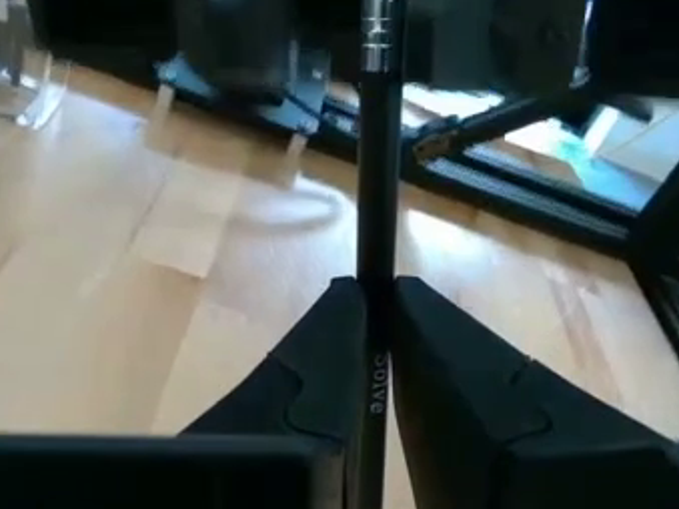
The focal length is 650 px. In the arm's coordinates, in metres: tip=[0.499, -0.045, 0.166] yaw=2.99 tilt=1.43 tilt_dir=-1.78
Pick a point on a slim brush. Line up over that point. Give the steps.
Slim brush: pixel (371, 127)
Spot straight below the gripper: (362, 306)
Gap right in the picture ≈ -0.011 m
Gap up in the picture ≈ 0.001 m
Picture right, in the arm's axes = (cos(yaw), sin(yaw)) = (cos(2.99), sin(2.99)) = (-0.989, 0.151)
Picture up, in the arm's axes = (-sin(yaw), cos(yaw)) = (-0.151, -0.989)
Move = gap right × picture right + gap up × picture up = -0.011 × (-0.989, 0.151) + 0.001 × (-0.151, -0.989) = (0.011, -0.003) m
Goal = tip + move = (0.499, -0.045) + (0.011, -0.003) = (0.510, -0.048) m
Distance to move = √(0.011² + (-0.003)²) = 0.011 m
Lined up already (within 0.02 m)? 0.011 < 0.02, so yes
